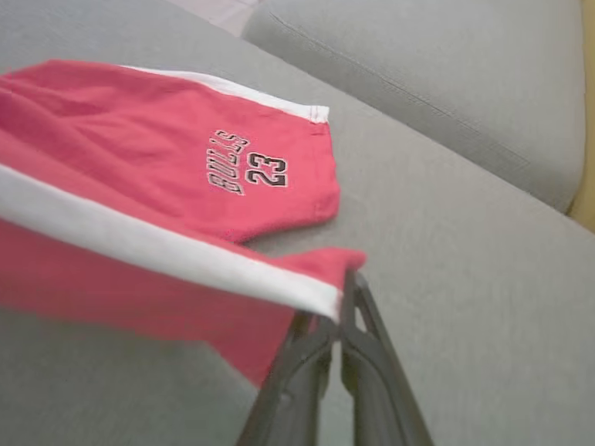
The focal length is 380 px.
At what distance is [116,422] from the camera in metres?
0.202

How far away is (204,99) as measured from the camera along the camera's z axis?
0.342 metres

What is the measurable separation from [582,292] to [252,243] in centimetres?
31.5

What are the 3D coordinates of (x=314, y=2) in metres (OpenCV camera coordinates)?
(0.026, -0.324, 0.584)

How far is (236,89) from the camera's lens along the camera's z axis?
0.358 m

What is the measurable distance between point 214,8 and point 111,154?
43.25 inches

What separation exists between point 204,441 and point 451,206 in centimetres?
28.3

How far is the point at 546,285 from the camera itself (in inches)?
12.78

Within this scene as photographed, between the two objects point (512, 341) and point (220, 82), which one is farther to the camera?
point (220, 82)

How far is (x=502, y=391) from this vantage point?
0.827ft

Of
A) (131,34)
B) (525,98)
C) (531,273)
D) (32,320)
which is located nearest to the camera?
(32,320)

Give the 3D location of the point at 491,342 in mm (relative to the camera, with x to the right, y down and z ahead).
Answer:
(148, 92, 272)

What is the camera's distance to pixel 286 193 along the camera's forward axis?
11.75 inches

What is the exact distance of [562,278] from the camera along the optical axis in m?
0.337

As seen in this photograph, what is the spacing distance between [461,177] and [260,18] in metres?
0.370

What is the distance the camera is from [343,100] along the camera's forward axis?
417 millimetres

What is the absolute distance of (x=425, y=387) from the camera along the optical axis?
0.793 ft

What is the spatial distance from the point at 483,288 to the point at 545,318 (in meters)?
0.064

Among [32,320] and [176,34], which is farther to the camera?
[176,34]

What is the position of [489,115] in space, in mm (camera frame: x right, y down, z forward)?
(273, -153, 529)

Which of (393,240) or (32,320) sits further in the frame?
(393,240)

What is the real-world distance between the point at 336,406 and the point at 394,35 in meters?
0.536

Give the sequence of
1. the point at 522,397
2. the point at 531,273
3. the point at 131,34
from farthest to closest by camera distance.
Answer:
the point at 131,34 > the point at 531,273 > the point at 522,397
